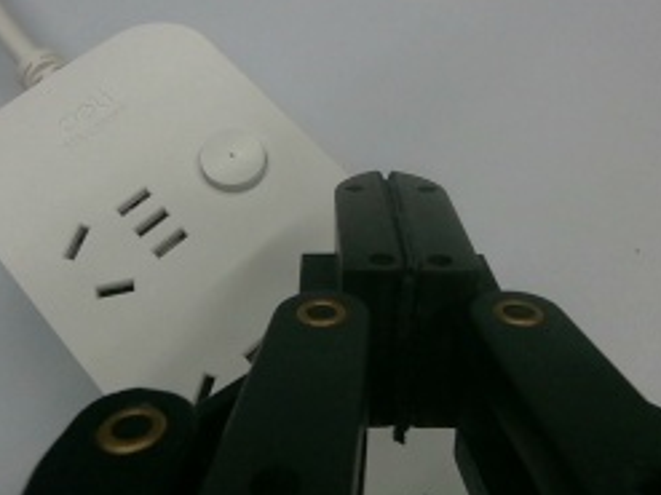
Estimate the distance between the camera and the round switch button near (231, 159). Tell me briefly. The depth is 12.7 centimetres.
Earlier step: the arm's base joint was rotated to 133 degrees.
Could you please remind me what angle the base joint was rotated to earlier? 133 degrees.
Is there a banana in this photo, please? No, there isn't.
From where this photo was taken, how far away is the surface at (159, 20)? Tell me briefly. Roughly 18.5 centimetres from the viewpoint.
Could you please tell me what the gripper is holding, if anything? Nothing that can be seen.
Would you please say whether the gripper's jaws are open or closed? The gripper's jaws are closed.
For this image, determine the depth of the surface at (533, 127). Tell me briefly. That's 17.2 centimetres.
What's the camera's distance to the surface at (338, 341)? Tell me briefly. Close to 7.2 centimetres.
